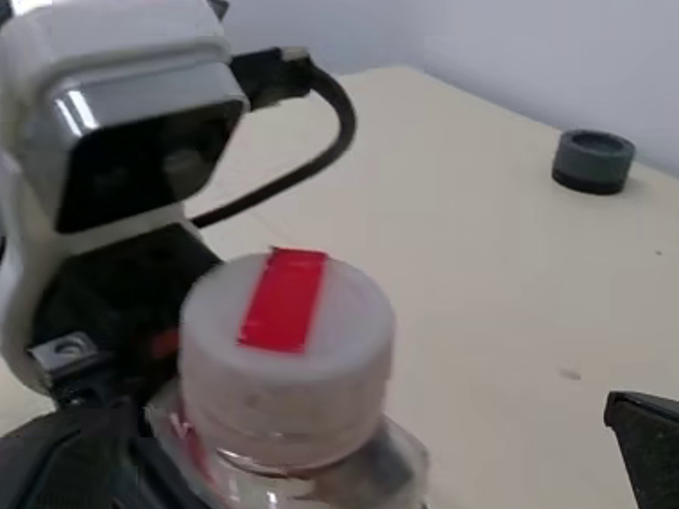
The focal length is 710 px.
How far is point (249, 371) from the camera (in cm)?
12.2
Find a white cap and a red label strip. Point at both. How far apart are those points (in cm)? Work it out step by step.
White cap: pixel (303, 409), depth ≈ 12.5 cm
Red label strip: pixel (283, 305), depth ≈ 13.2 cm
Difference in the image plane ≈ 1.9 cm
Depth difference = 13.2 - 12.5 = 0.7 cm
Total distance = sqrt(difference in the image plane^2 + depth difference^2) = sqrt(1.9^2 + 0.7^2) = 2.0 cm
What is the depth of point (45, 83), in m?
0.142
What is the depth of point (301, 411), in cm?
12.5
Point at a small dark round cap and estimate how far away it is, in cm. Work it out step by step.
Pixel: (593, 162)
Edges: (558, 153), (628, 170)
Size in the image = sqrt((628 - 558)^2 + (170 - 153)^2) = 72 px
True size ≈ 5.9 cm
Distance = focal length * true size / size in the image = 710 * 5.9 / 72 = 58.2 cm
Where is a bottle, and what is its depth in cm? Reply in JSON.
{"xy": [271, 423], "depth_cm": 12.7}
